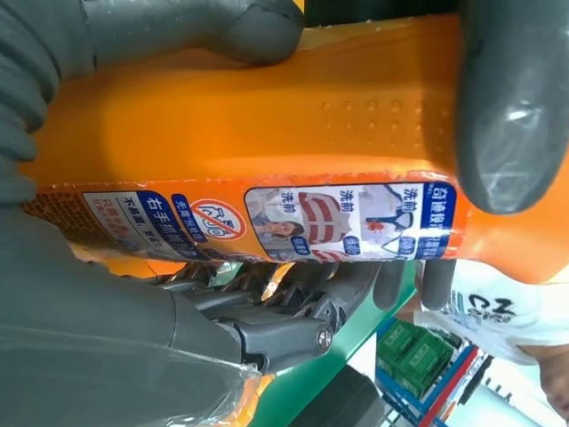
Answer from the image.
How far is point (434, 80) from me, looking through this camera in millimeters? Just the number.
89
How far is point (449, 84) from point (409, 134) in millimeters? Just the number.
14
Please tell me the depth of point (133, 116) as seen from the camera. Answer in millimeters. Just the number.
111
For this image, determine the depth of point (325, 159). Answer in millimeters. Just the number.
100
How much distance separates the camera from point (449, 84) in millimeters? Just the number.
88
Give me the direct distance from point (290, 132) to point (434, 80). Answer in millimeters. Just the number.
37
